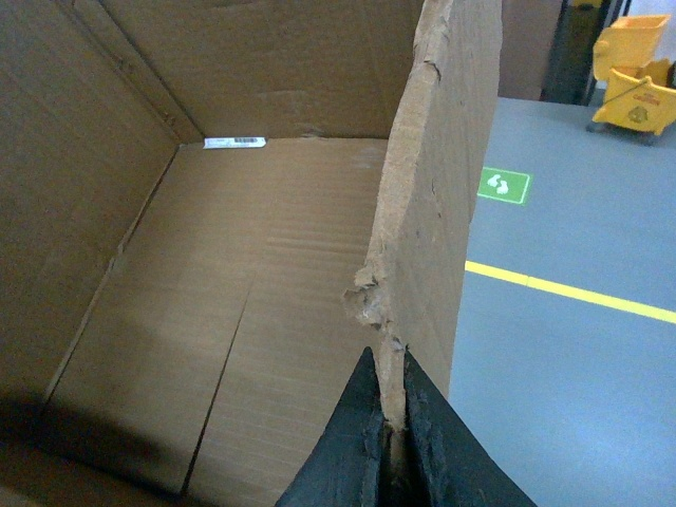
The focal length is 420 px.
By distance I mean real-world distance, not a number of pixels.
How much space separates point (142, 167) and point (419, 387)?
1.231 ft

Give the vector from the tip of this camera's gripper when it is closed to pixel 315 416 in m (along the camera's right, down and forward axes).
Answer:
(-0.028, 0.074, 0.160)

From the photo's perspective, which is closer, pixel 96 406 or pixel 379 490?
pixel 379 490

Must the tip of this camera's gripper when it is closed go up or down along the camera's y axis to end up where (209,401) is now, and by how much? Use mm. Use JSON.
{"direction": "down", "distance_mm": 72}

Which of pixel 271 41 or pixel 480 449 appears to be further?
pixel 271 41

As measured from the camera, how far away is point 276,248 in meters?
0.332

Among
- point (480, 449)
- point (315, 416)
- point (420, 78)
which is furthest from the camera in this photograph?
point (315, 416)

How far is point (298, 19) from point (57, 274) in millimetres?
252

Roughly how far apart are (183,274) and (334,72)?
0.194 metres

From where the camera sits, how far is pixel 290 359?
0.928 feet

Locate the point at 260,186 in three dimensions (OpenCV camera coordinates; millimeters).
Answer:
(-74, -64, 368)

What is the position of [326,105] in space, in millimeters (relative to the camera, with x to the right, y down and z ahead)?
(-15, -122, 335)

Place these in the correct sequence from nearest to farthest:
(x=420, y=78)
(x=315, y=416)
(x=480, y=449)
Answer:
(x=480, y=449), (x=420, y=78), (x=315, y=416)

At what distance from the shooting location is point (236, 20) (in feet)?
0.920

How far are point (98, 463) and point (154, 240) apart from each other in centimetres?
17.5

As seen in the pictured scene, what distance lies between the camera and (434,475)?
63 mm

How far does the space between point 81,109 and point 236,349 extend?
21.9cm

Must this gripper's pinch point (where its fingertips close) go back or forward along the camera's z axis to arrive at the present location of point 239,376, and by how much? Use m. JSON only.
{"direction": "forward", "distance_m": 0.185}

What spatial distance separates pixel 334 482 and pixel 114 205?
36.5 centimetres

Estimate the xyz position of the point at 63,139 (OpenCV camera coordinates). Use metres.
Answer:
(-0.210, -0.089, 0.316)

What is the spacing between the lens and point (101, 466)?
0.277m

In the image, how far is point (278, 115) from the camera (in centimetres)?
35.9

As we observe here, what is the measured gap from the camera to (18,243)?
293 millimetres

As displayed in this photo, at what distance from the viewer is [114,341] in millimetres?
324

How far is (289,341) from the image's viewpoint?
0.290 metres

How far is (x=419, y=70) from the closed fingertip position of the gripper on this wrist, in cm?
7.1

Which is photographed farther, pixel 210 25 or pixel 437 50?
pixel 210 25
